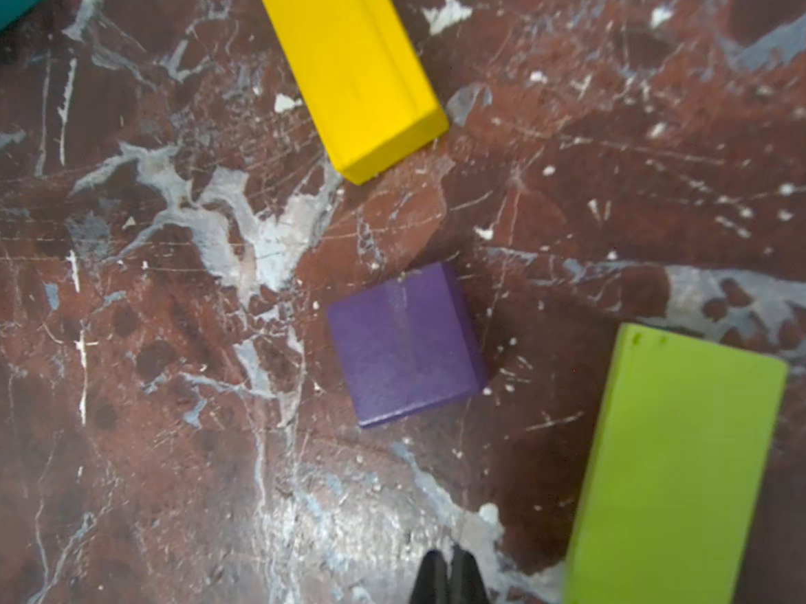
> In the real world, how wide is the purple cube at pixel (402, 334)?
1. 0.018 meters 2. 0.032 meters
2
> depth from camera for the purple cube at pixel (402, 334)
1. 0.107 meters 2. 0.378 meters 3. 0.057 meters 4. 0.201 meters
1
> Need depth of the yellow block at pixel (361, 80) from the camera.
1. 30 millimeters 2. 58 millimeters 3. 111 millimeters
3
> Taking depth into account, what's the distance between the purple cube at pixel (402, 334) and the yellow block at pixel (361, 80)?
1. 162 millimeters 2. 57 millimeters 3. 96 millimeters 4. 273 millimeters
2
